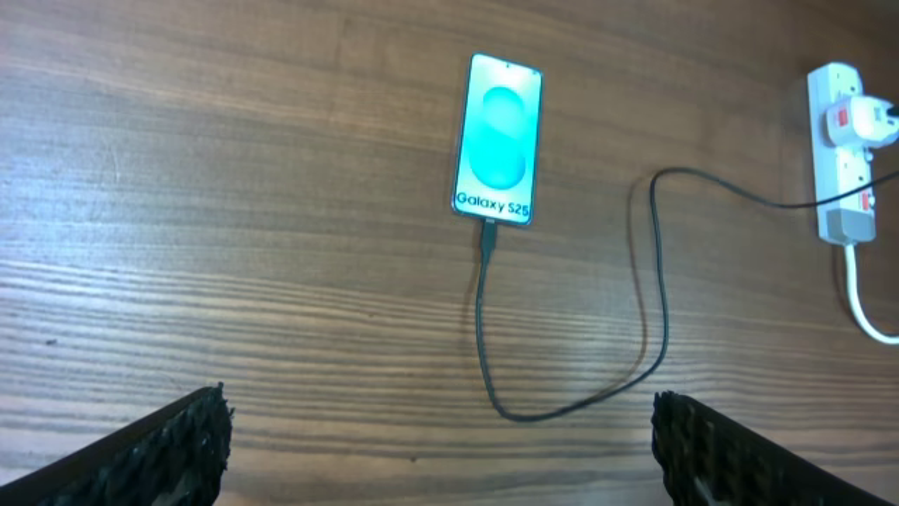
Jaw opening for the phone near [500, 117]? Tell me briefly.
Best guess: 2.7 inches.

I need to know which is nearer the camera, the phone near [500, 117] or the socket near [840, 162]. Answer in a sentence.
It looks like the phone is nearer.

